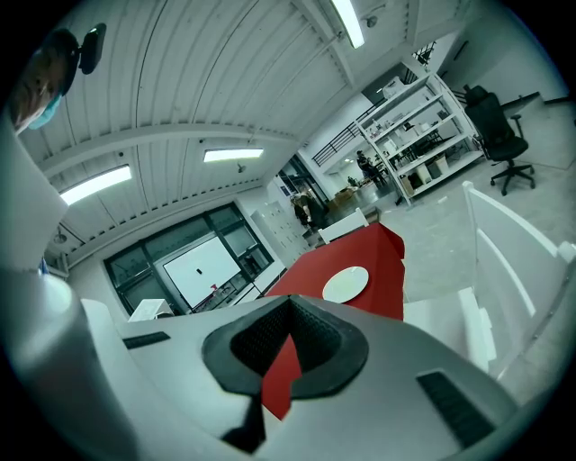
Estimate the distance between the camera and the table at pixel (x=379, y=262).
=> 0.36m
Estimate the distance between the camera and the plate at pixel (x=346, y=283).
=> 0.35m
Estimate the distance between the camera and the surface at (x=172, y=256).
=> 2.30m
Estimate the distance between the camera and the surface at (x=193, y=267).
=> 1.91m
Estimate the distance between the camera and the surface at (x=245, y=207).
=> 3.41m
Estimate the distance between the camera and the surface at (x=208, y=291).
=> 1.92m
